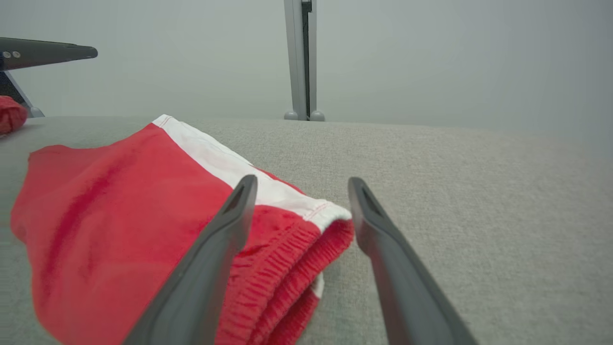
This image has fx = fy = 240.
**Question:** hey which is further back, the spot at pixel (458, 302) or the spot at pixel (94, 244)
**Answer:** the spot at pixel (94, 244)

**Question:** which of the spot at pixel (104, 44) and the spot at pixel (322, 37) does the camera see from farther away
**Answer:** the spot at pixel (104, 44)

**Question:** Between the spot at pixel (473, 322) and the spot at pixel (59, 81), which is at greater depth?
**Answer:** the spot at pixel (59, 81)

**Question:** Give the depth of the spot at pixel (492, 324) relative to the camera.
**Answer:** 125 mm

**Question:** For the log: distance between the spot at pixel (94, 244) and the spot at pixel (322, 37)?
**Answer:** 530 mm

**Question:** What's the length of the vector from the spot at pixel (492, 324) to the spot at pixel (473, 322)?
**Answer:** 10 mm

